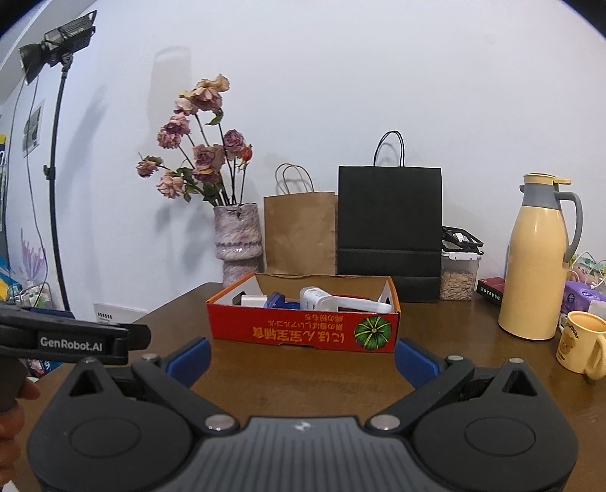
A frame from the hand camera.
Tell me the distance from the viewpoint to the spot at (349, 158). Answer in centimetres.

71.2

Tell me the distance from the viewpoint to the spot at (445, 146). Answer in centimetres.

64.0

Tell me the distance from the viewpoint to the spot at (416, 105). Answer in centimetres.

62.7

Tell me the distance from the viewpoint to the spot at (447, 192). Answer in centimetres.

67.2

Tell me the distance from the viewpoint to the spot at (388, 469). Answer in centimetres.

4.1

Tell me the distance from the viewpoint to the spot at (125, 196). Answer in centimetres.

91.7

